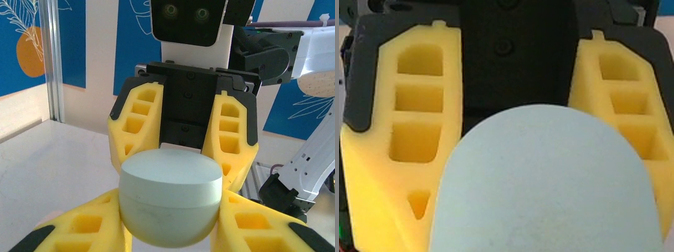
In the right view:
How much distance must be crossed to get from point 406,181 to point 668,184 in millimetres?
56

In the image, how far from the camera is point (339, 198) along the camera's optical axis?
46.9 cm

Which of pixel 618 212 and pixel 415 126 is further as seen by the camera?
pixel 415 126

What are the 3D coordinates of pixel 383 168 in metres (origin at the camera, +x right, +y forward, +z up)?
(-0.024, 0.099, -0.009)

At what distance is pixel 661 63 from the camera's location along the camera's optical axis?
0.128 meters

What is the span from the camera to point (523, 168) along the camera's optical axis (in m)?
0.085

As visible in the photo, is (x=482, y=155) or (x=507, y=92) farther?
(x=507, y=92)

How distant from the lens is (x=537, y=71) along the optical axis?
15.7 cm

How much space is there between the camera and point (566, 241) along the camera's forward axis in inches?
3.11

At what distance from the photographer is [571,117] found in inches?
3.60

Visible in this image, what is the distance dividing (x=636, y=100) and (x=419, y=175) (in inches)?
2.24

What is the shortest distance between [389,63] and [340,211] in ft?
1.330

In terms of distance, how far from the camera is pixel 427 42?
0.123 m

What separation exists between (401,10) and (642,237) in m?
0.091

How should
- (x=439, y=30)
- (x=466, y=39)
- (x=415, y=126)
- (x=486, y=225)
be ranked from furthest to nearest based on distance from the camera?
(x=466, y=39)
(x=439, y=30)
(x=415, y=126)
(x=486, y=225)

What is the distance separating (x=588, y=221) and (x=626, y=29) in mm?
72

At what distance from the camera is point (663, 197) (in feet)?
0.342

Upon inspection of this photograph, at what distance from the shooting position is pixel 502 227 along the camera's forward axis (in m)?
0.080

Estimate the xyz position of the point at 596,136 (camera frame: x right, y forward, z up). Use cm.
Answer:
(1.7, 9.0, -0.2)

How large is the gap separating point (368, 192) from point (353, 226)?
16 mm

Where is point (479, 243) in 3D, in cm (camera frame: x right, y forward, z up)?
(-0.4, 7.9, -1.9)

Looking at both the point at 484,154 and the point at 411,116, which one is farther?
the point at 411,116

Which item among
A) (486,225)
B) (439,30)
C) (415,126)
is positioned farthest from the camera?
(439,30)
